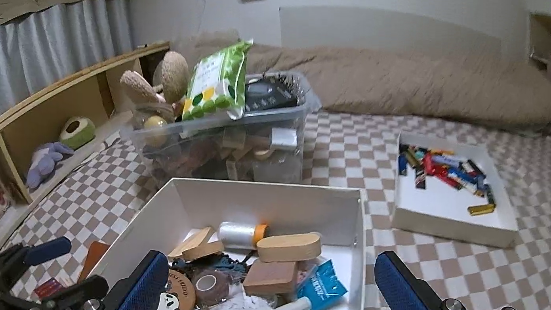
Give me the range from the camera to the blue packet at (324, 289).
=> 30.0 cm
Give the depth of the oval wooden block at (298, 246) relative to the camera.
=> 31.8 cm
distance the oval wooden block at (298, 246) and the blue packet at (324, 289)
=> 7.0 cm
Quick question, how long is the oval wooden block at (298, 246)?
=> 8.8 cm
